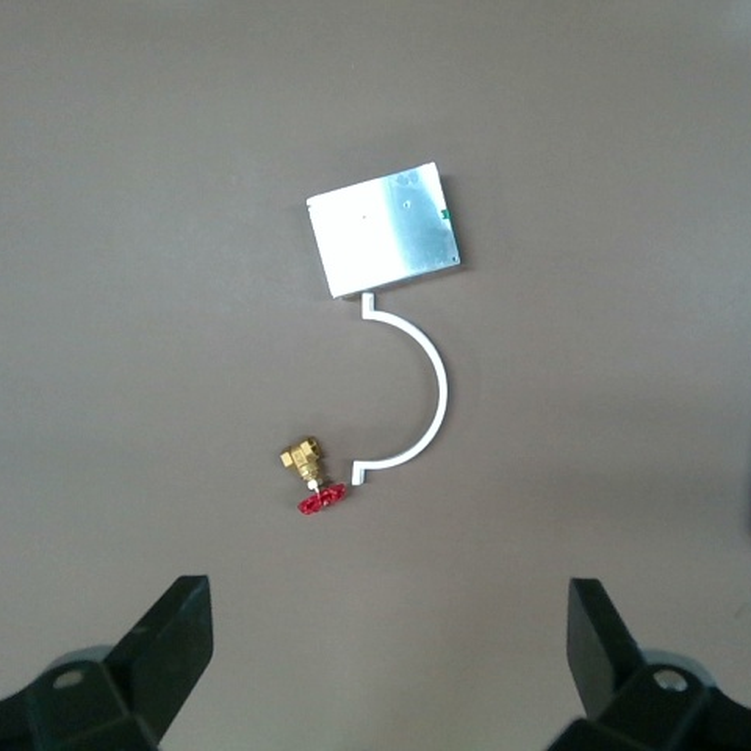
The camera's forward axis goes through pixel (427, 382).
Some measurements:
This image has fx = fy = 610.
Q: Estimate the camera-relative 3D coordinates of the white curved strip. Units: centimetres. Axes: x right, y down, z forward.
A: (-5.6, -6.9, 61.2)
